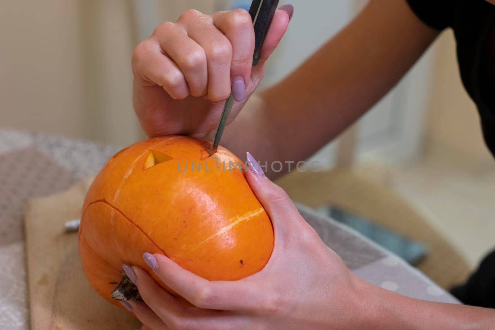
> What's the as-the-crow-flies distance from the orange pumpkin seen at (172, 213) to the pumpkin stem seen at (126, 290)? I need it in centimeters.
7.5 centimeters
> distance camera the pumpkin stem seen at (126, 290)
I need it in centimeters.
54.2 centimeters
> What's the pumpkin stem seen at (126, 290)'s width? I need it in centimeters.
2.2 centimeters
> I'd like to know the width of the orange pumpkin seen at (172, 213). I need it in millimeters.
139 millimeters
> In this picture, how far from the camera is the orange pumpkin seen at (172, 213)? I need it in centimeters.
52.0 centimeters
